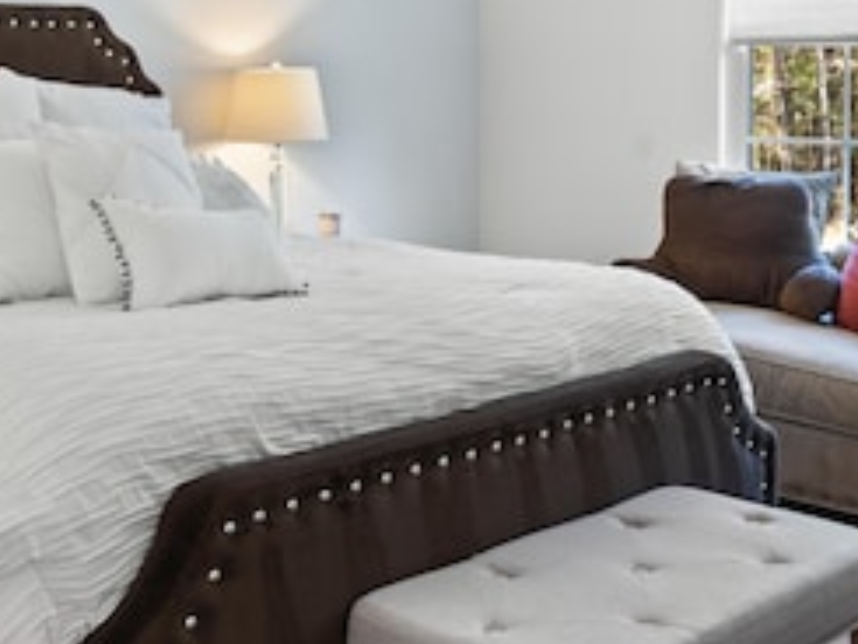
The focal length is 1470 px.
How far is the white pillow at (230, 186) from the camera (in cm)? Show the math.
Edge pixels: (192, 156), (268, 209)
Real size ~ 24.5 cm
Size in pixels = sqrt((268 - 192)**2 + (209 - 156)**2) = 93 px
Distance = focal length * real size / size in pixels = 1470 * 24.5 / 93 = 387.3 cm
